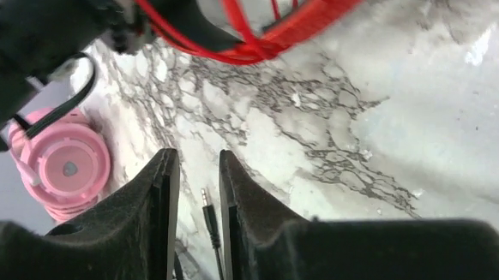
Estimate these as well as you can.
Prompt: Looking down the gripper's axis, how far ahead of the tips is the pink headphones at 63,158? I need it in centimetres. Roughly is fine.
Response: About 15 cm.

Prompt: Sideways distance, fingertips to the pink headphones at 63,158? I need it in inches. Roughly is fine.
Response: Left by 7 in.

